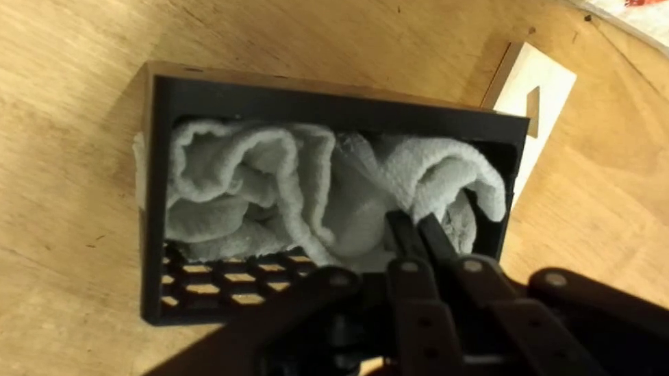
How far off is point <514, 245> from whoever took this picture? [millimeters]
382
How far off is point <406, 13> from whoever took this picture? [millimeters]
302
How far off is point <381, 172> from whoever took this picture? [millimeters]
173
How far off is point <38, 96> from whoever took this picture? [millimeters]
244
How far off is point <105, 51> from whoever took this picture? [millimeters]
249
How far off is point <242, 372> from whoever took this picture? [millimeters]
90
